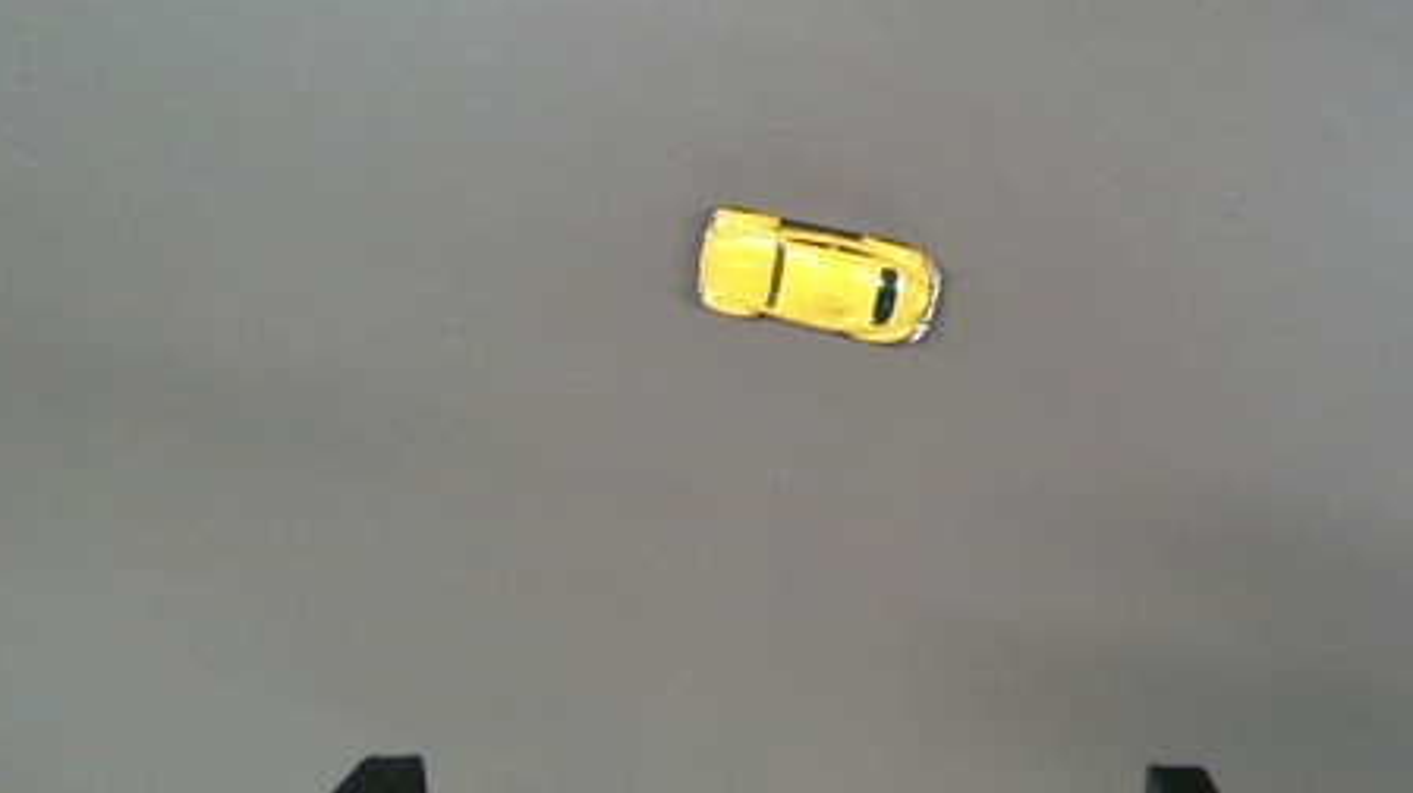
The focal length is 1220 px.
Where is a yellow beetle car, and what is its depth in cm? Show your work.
Position in the image: (863, 287)
Edge pixels: (702, 255), (937, 302)
Size in the image = sqrt((937 - 702)^2 + (302 - 255)^2) = 240 px
Actual size ≈ 10.8 cm
Depth = focal length * actual size / size in the image = 1220 * 10.8 / 240 = 54.9 cm
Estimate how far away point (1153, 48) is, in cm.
55.4
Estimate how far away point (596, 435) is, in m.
0.592
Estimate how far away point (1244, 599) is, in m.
0.595
